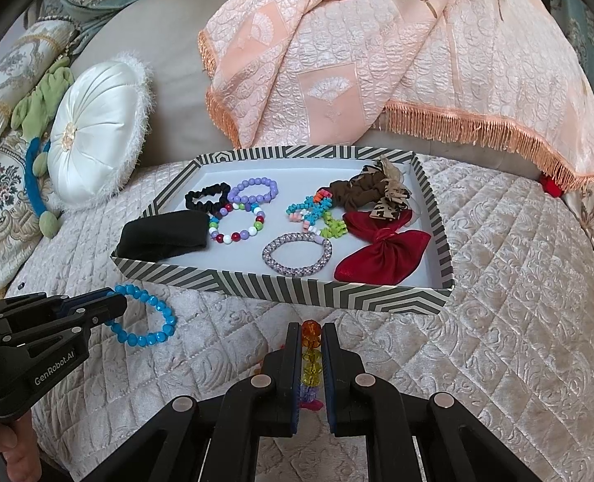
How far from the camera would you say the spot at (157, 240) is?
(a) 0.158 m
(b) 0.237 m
(b)
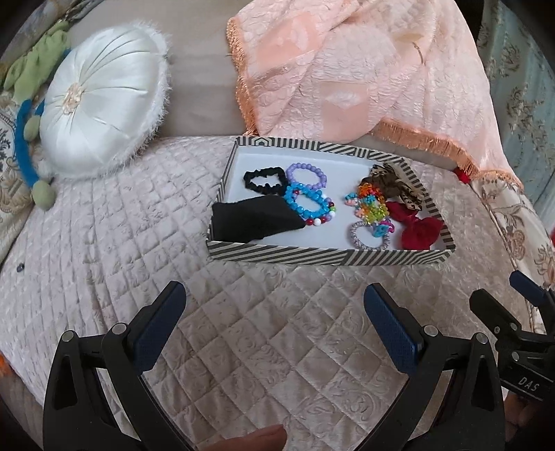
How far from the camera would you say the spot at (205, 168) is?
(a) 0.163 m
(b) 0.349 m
(b)
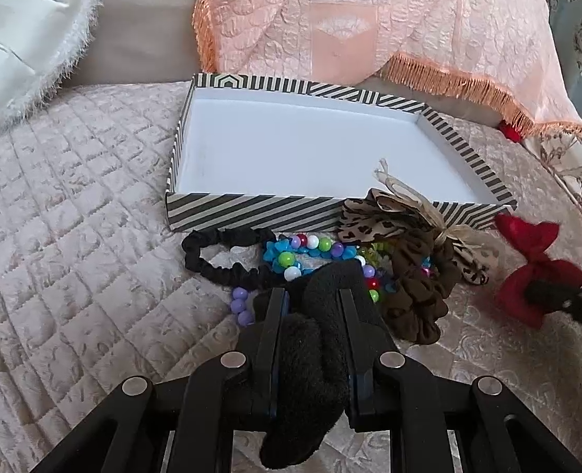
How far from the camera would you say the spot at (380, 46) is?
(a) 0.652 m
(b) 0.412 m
(b)
